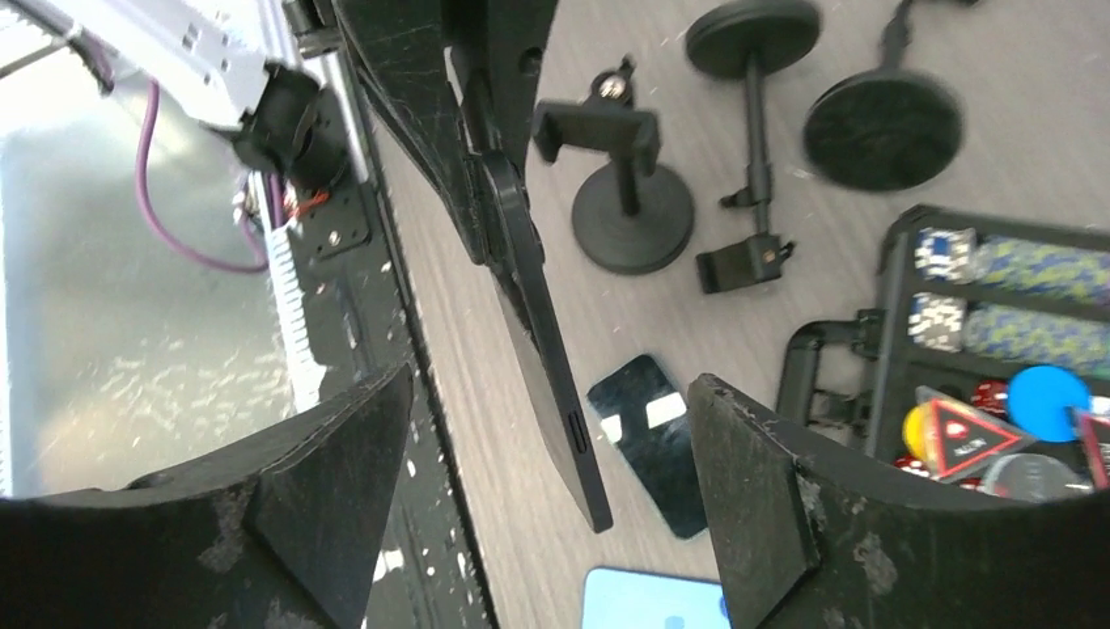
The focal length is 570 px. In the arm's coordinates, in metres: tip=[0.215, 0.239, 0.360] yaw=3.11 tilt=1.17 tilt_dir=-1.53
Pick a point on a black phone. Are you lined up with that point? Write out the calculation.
Black phone: at (638, 402)
Where the gripper would land if lowered vertically: (570, 400)
Error right in the image: about 0.013 m
Error up in the image: about 0.037 m
Image right, in the arm's axes = (cos(yaw), sin(yaw)) = (cos(3.11), sin(3.11)) = (-1.000, 0.032)
Image up, in the arm's axes = (-sin(yaw), cos(yaw)) = (-0.032, -1.000)
Move = error right * image right + error up * image up = 0.013 * (-1.000, 0.032) + 0.037 * (-0.032, -1.000) = (-0.014, -0.037) m
Goal = tip + move = (0.215, 0.239) + (-0.014, -0.037) = (0.201, 0.202) m
Distance to move = sqrt((-0.014)^2 + (-0.037)^2) = 0.040 m
Lined up (within 0.02 m)? 0.040 >= 0.02, so no
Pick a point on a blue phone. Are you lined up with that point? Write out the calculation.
Blue phone: at (634, 599)
Where the gripper would land if lowered vertically: (570, 400)
Error right in the image: about 0.004 m
Error up in the image: about -0.117 m
Image right, in the arm's axes = (cos(yaw), sin(yaw)) = (cos(3.11), sin(3.11)) = (-1.000, 0.032)
Image up, in the arm's axes = (-sin(yaw), cos(yaw)) = (-0.032, -1.000)
Move = error right * image right + error up * image up = 0.004 * (-1.000, 0.032) + (-0.117) * (-0.032, -1.000) = (0.000, 0.117) m
Goal = tip + move = (0.215, 0.239) + (0.000, 0.117) = (0.215, 0.356) m
Distance to move = sqrt(0.000^2 + 0.117^2) = 0.117 m
Lined up (within 0.02 m)? 0.117 >= 0.02, so no
